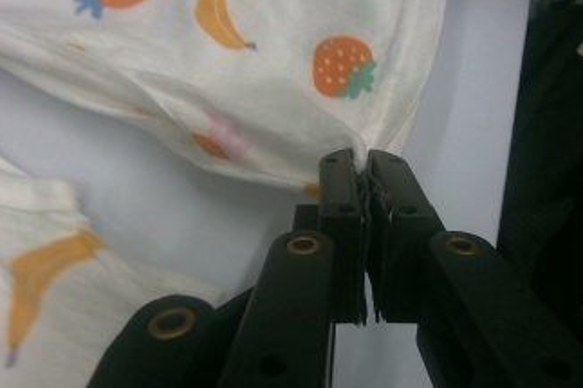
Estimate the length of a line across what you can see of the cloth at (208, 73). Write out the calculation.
True size ≈ 14.8 cm
Edge pixels: (13, 73), (426, 73)
Size in the image = 426 − 13 = 413 px
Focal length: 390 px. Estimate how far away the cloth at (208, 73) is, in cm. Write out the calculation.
Distance = focal length × true size ÷ size in the image = 390 × 14.8 ÷ 413 = 14.0 cm
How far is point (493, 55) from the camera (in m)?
0.169
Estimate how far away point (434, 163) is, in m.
0.144
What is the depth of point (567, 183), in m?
0.184
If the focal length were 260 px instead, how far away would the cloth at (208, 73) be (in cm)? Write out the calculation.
Distance = focal length × true size ÷ size in the image = 260 × 14.8 ÷ 413 = 9.3 cm
